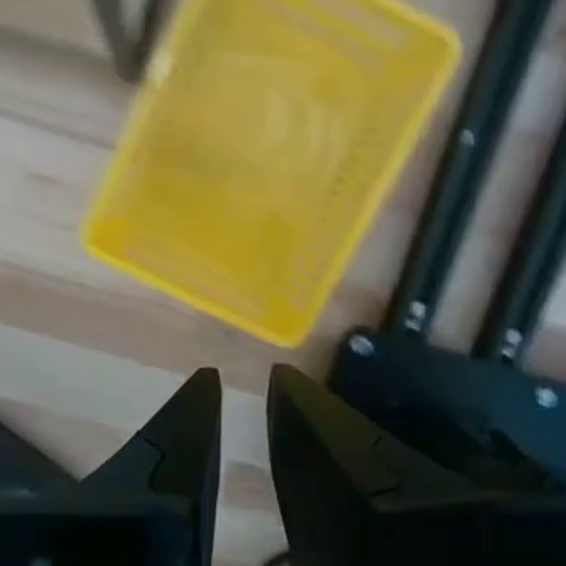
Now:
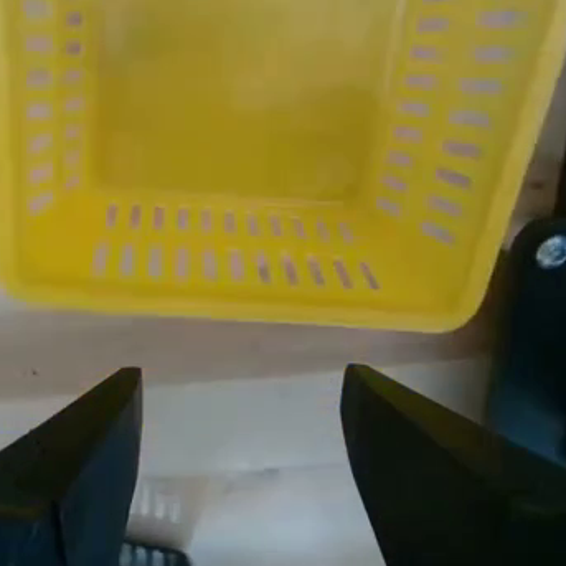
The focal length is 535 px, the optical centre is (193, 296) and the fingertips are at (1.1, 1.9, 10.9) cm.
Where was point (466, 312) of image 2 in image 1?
[292, 342]
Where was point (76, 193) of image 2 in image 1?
[126, 223]
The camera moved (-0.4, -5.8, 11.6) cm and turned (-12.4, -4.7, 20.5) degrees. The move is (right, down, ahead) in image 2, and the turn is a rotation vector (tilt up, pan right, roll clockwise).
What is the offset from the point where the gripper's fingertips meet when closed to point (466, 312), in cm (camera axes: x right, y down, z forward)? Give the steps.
Same point in image 1: (292, 342)
Lens distortion: small
Without the rotation = (292, 342) rotated by (12.4, 4.7, -20.5) degrees = (328, 181)
Shift in x = 328 - 466 = -138 px
Pixels from centre = 328 - 193 = 135 px
Depth = (focal length * move right - pixels from centre * move ahead) / shift = (535 * (-0.4) - 135 * 11.6) / (-138) = (-214 - 1566) / (-138) = -1780 / (-138) = 12.9 cm
Right of the camera = (x - centre x) * depth / focal length = (466 - 193) * 12.9 / 535 = 6.6 cm
Down from the camera = (y - centre y) * depth / focal length = (312 - 296) * 12.9 / 535 = 0.4 cm
From the fingertips = (right, down, depth) - fingertips = (6.6, 0.4, 12.9) - (1.1, 1.9, 10.9) = (5.5, -1.5, 2.0) cm
Is that point where the fingertips would close? no
